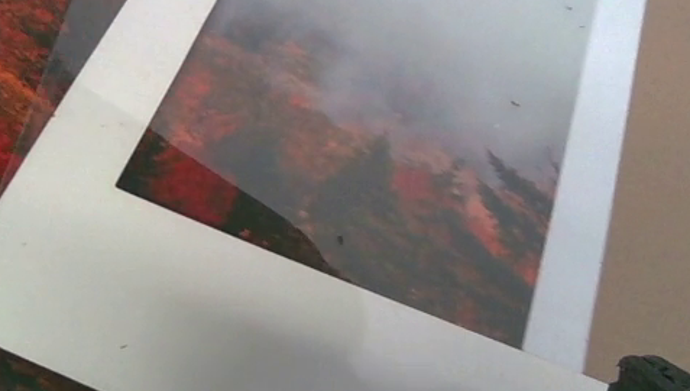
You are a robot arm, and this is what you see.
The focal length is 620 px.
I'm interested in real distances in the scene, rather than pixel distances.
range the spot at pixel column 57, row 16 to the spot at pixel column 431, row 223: 135 mm
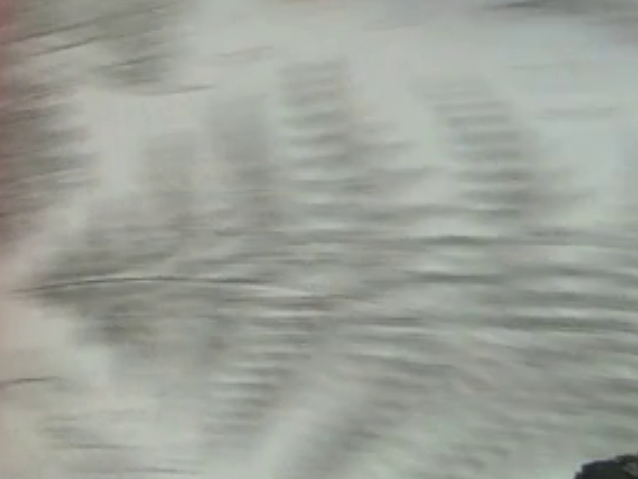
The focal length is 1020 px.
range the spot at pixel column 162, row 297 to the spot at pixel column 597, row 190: 95 mm
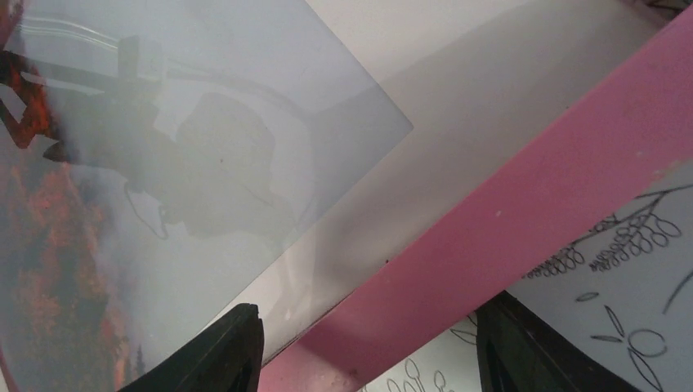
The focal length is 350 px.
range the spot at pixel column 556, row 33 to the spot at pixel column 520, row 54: 9 mm
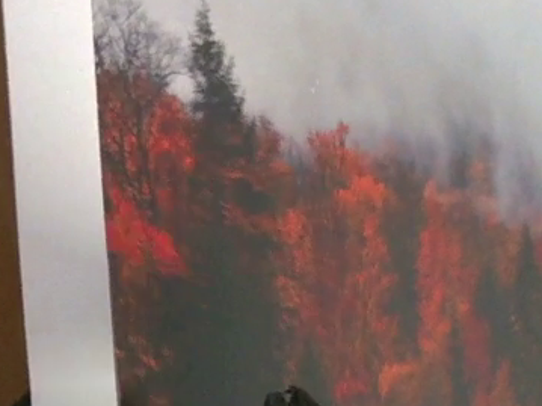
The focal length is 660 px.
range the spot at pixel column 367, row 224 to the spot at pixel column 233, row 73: 67 mm
